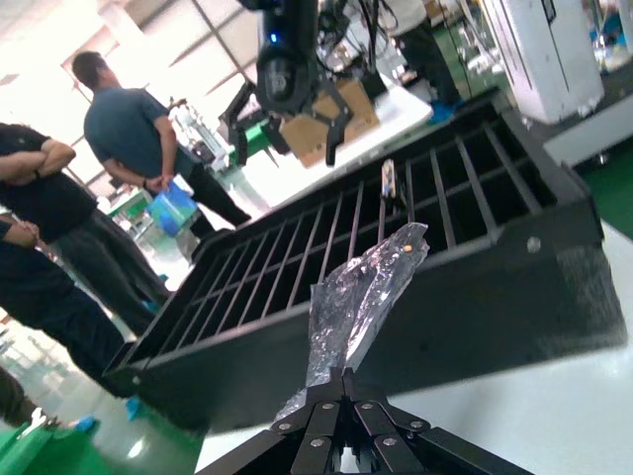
Estimate the camera's range to point (135,136). Give it in feet. Reply in plain English.
I'd estimate 6.9 ft.
Point (518,353) is how far from point (460,369) in feet? Reply in plain English.
approx 0.2 ft
For this image, is the camera closer to point (47,24) or not, when compared with point (271,133)? (Y/N)
N.
Note to self: check how much farther point (126,143) is from the camera than point (265,359). Give it in feet. Reply in plain English.
5.5 ft more distance.
Tell me the distance from the viewpoint to point (518,353). Give it in feet. Reply in plain English.
Point (518,353) sits about 1.2 ft away.
Judge whether point (460,369) lies more than 2.5 ft away from the camera. (Y/N)
N.
What is the true 3D distance from point (135,136) to point (271,133) in feet? Reply in plain English.
Straight line: 3.0 ft.
